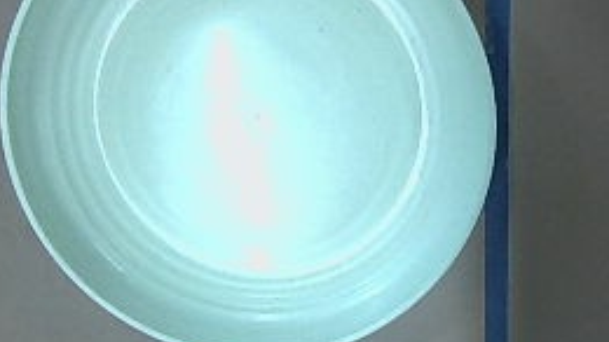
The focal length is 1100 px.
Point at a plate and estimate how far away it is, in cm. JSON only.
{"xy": [249, 101], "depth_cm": 45.2}
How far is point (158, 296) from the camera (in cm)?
45.9
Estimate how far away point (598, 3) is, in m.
0.45
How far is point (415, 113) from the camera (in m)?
0.45
